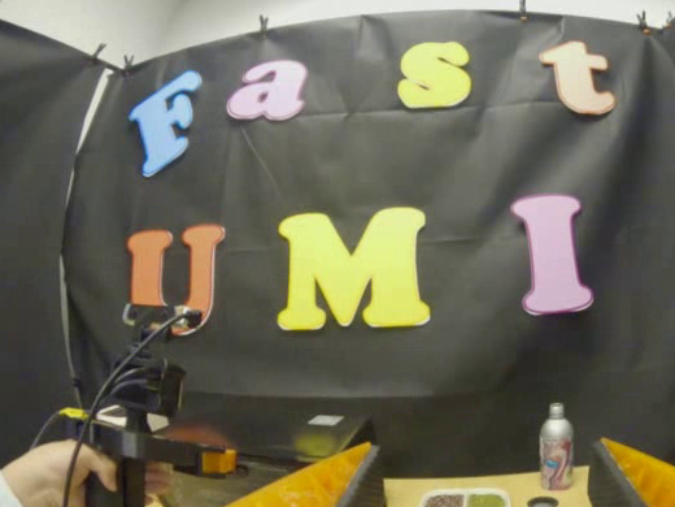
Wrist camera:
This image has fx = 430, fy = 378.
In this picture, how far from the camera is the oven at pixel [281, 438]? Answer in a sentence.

From the viewpoint of this photo, the oven at pixel [281, 438] is 569mm away.

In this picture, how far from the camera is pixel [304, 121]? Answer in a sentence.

From the viewpoint of this photo, pixel [304, 121] is 1032mm away.

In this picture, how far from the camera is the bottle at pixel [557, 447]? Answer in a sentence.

From the viewpoint of this photo, the bottle at pixel [557, 447] is 571mm away.

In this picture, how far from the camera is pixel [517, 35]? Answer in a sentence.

From the viewpoint of this photo, pixel [517, 35] is 939mm away.

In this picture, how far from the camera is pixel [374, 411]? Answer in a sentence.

From the viewpoint of this photo, pixel [374, 411] is 856mm away.

